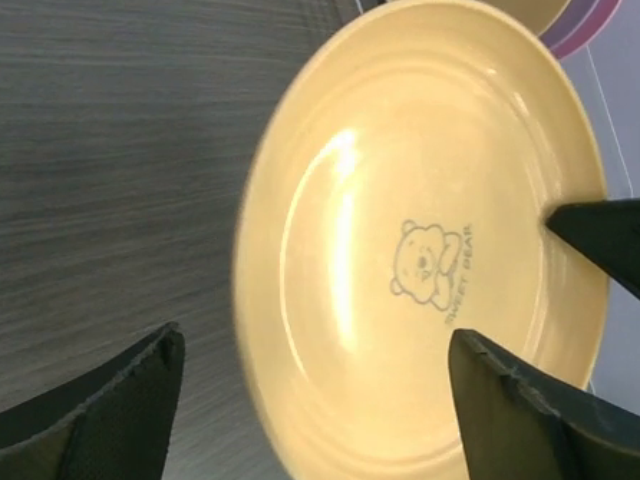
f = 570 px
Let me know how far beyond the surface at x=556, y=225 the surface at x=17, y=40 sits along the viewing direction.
4.6 cm
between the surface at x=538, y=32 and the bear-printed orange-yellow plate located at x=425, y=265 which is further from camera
The surface at x=538, y=32
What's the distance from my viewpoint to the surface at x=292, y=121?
16.5 cm
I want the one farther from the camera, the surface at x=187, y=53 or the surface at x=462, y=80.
The surface at x=187, y=53
